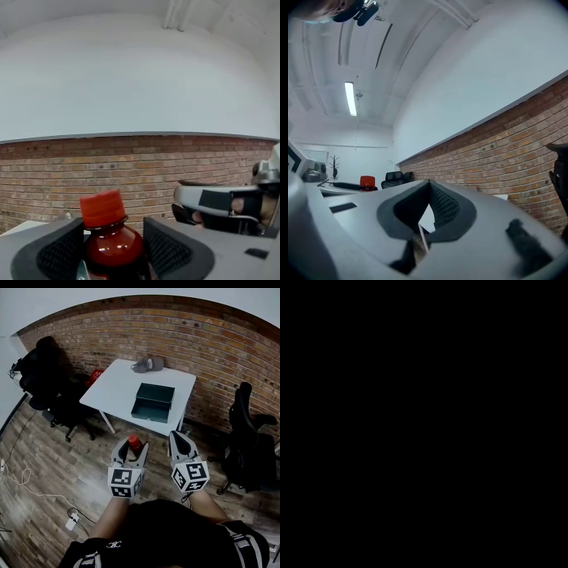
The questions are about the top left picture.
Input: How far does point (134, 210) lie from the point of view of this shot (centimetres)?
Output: About 85.4 cm from the camera.
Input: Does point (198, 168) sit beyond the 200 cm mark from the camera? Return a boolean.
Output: false
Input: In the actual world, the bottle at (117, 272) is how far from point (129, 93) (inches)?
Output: Roughly 38.8 in.
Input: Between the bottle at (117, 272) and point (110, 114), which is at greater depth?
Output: Point (110, 114), by depth.
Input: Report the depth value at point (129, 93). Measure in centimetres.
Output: Its depth is about 93.5 cm.
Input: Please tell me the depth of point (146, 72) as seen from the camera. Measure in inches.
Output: The camera is 40.4 in from point (146, 72).
